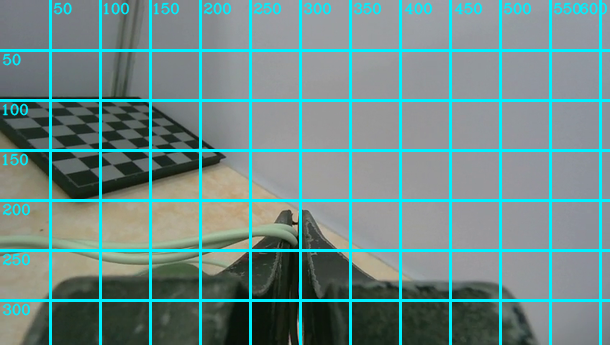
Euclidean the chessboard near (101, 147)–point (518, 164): 0.722 metres
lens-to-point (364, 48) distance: 0.566 metres
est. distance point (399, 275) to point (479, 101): 0.350 metres
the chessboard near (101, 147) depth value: 0.547 metres
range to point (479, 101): 0.517 metres
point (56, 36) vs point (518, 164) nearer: point (518, 164)
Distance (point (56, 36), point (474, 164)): 0.845 metres
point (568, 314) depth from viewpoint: 0.545 metres
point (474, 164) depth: 0.544 metres
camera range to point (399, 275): 0.608 metres
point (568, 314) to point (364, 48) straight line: 0.598 metres
